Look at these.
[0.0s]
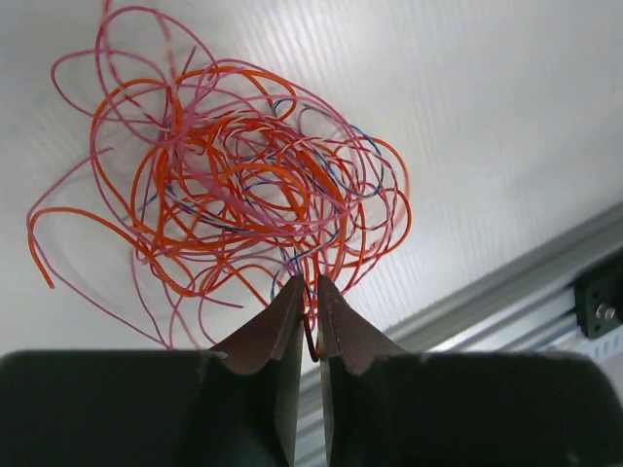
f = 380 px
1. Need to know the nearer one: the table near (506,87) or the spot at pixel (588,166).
the table near (506,87)
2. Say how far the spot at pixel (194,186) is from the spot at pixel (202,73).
0.054 metres
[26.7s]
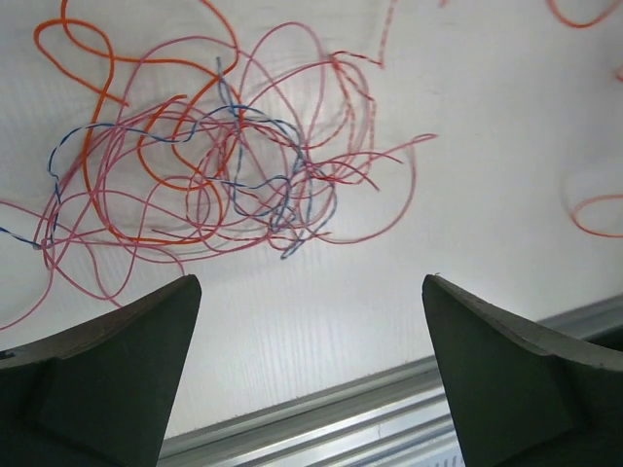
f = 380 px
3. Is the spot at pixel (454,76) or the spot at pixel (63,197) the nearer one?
the spot at pixel (63,197)
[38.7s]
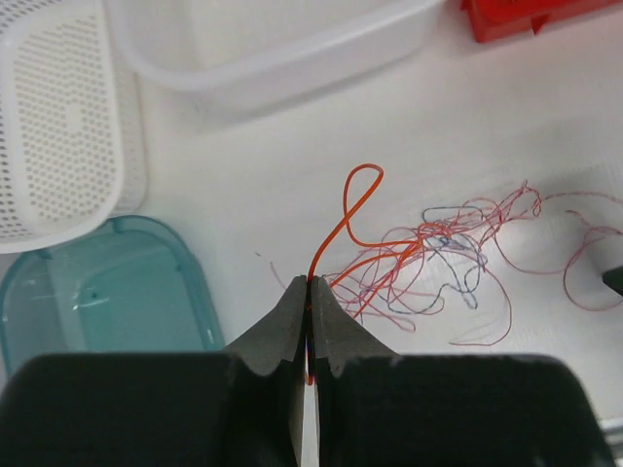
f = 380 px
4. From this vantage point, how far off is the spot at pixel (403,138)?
0.439 metres
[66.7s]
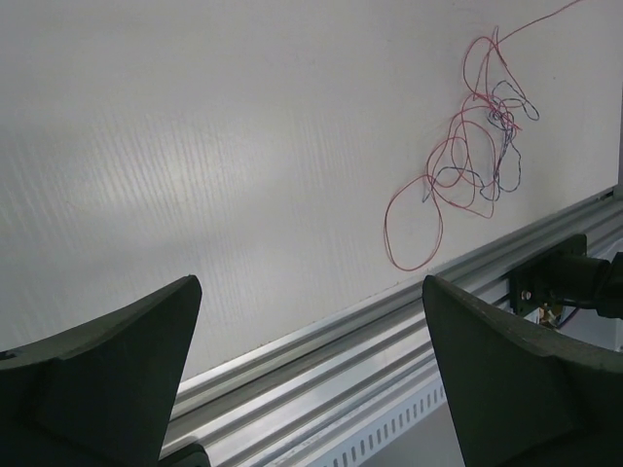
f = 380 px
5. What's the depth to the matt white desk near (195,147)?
0.256 metres
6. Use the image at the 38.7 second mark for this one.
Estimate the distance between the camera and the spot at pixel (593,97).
0.397 metres
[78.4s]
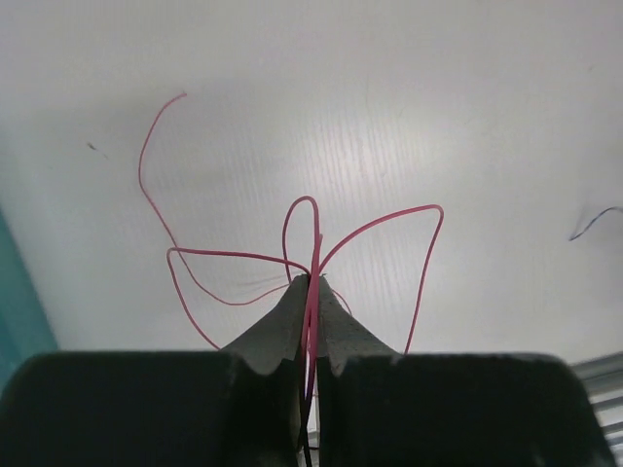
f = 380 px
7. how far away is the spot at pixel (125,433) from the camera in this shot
0.030 metres
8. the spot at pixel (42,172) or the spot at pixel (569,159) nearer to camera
the spot at pixel (42,172)
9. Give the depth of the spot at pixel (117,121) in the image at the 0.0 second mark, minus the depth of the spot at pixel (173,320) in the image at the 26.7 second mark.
0.052 metres
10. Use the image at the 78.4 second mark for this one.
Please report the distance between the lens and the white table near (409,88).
0.291 metres
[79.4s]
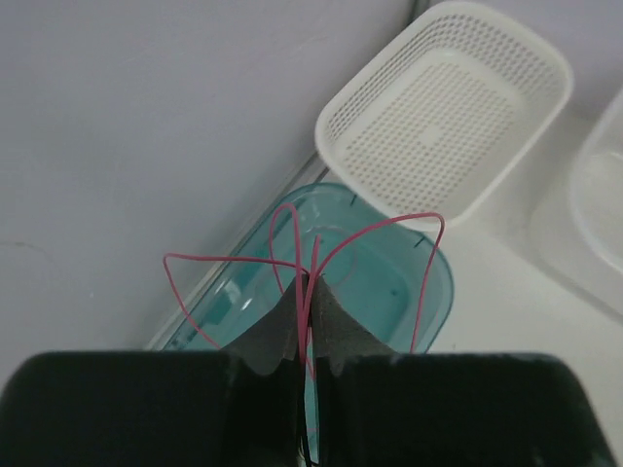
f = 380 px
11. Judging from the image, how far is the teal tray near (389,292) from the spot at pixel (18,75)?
0.459 metres
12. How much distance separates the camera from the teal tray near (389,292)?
0.541 metres
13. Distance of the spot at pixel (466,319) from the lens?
0.527 metres
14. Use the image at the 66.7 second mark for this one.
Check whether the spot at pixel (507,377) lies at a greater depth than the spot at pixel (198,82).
no
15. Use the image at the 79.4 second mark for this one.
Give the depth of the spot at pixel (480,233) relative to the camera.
0.559 metres
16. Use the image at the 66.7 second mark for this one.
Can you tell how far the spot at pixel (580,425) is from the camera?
0.062 metres
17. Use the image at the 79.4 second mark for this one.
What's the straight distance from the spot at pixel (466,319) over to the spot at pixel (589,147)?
0.259 metres
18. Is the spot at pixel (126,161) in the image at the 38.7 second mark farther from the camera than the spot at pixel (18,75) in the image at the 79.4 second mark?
yes
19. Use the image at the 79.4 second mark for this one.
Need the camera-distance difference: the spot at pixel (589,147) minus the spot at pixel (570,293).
-0.092 metres
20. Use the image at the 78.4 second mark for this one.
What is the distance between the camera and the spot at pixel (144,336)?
0.308 metres
